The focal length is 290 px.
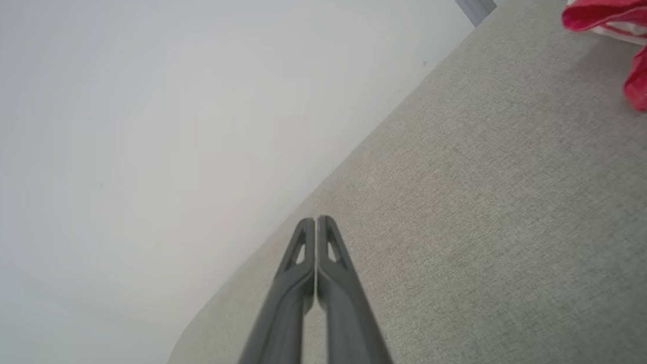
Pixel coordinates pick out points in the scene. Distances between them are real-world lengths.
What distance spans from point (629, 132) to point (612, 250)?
0.232ft

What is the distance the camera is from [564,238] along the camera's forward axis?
0.16m

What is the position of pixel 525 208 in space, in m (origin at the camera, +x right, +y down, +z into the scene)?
(0.126, 0.017, 0.183)

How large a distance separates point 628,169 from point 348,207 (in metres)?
0.23

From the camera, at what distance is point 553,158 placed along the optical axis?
0.18 meters

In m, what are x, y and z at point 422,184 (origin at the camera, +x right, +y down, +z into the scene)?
(0.088, 0.003, 0.261)

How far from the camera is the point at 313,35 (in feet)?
1.51

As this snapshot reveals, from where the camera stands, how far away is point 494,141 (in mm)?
229

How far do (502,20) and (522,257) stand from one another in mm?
283

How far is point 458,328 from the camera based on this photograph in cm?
17.8

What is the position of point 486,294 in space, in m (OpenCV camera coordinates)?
(0.097, 0.067, 0.176)

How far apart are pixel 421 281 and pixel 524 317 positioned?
0.07 meters

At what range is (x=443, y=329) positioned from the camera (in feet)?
0.60

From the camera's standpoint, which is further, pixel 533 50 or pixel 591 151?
pixel 533 50

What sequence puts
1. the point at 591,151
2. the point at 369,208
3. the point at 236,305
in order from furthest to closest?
the point at 236,305 → the point at 369,208 → the point at 591,151

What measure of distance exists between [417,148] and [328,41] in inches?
10.81

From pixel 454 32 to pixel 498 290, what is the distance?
0.48 meters

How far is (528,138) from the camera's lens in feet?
0.68

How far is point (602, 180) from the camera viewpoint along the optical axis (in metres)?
0.16

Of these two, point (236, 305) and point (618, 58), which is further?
point (236, 305)

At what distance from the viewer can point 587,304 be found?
140 mm

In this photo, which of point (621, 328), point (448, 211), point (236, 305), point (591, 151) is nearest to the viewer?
point (621, 328)
